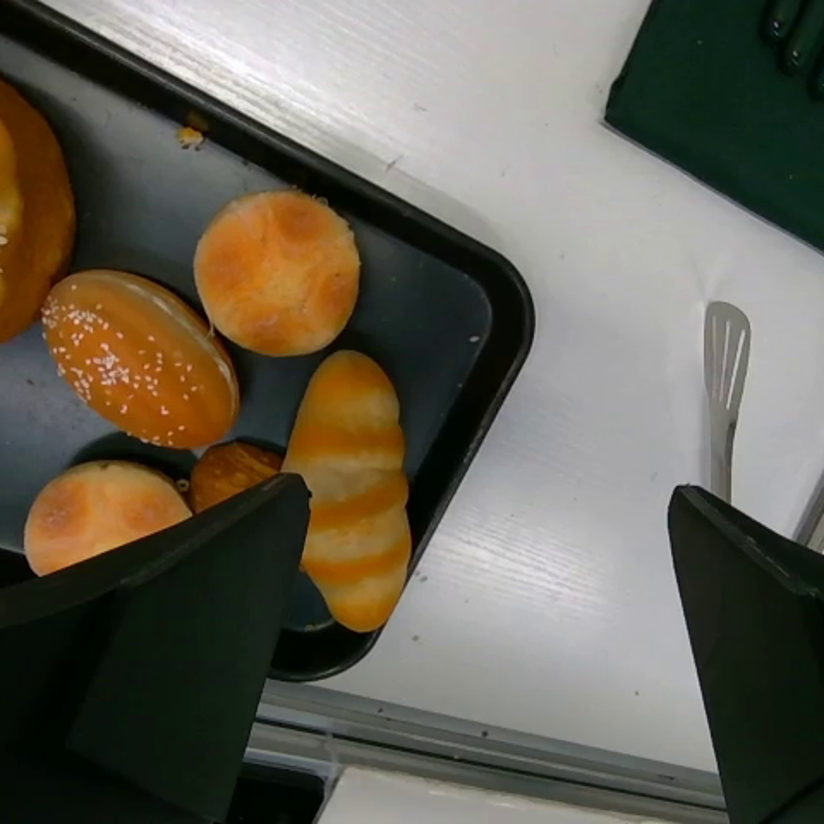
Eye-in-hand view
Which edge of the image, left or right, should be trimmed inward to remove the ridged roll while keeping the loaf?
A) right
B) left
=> A) right
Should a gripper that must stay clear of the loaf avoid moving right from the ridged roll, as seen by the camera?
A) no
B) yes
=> A) no
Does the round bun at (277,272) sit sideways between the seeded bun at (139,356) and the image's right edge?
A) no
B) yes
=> B) yes
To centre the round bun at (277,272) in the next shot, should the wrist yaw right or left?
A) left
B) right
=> A) left
